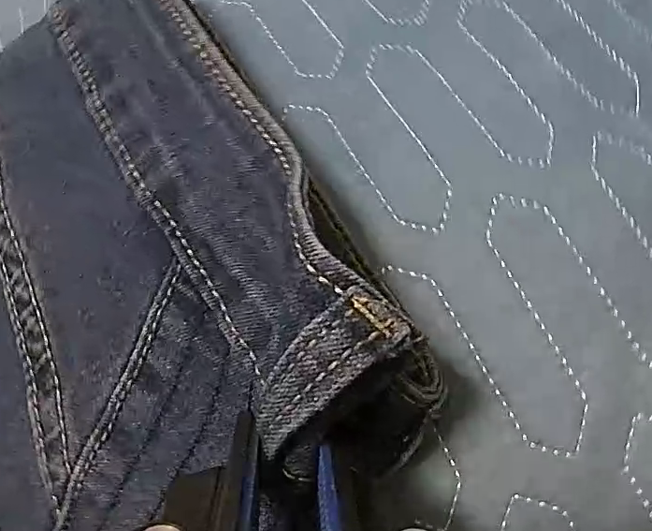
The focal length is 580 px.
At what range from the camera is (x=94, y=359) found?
0.511 ft

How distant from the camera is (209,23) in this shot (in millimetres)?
219

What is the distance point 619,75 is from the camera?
0.509 ft

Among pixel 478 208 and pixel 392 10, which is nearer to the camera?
pixel 478 208

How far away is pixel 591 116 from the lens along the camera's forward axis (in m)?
0.15

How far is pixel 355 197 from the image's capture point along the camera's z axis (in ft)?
0.55

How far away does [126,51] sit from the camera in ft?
0.64

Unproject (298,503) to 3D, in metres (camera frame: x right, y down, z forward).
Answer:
(-0.006, 0.056, 0.129)

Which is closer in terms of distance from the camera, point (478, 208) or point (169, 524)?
point (169, 524)

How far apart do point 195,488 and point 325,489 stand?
0.075 feet

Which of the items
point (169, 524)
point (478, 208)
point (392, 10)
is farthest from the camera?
point (392, 10)

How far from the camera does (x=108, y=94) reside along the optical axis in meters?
0.19

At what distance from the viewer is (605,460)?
12.0cm

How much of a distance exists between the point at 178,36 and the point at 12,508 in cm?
16.9

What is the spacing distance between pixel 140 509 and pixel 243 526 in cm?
6.9

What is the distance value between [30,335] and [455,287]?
0.13m

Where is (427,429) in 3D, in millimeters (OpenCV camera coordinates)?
(25, 39, 134)

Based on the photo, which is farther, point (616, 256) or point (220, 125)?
point (220, 125)

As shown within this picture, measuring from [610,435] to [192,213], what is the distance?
0.12m

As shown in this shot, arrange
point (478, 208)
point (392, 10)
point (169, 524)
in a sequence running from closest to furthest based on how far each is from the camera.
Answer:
point (169, 524) < point (478, 208) < point (392, 10)

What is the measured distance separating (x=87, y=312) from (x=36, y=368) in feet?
0.09

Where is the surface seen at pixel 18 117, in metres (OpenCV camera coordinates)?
(-0.121, -0.060, 0.202)

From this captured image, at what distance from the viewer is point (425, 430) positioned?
133 mm
